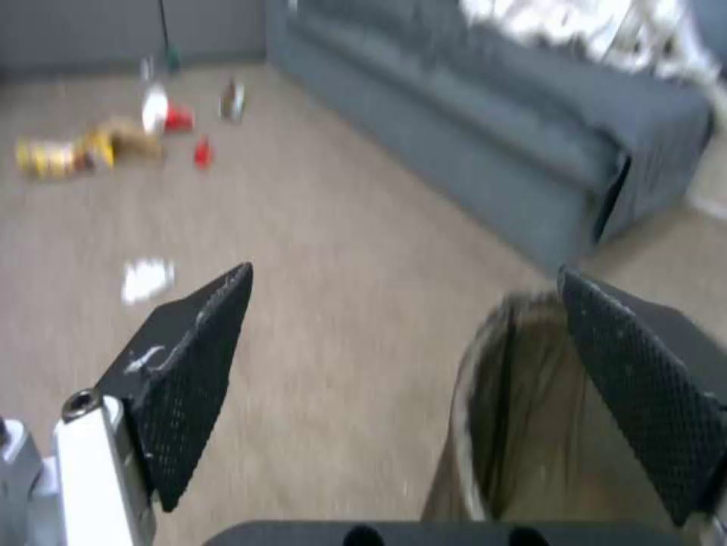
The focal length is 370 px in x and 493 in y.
### What depth does the camera see the spot at [256, 324] at?
~625 millimetres

### Could you estimate how far the spot at [70, 43] is from the camera?
~1228 millimetres

### What's the z-distance of the spot at [241, 80] from the camera?
~1417 millimetres

### Of the spot at [153, 230] and the spot at [28, 34], which has the smaller depth?
the spot at [153, 230]

### How far apart, point to point, are the spot at [28, 34] and the spot at [699, 309]?
~1928 millimetres

### What's the camera's distance to the spot at [370, 384]?
~573 millimetres

### Estimate how far from the lens the spot at [699, 309] is.
~794 millimetres

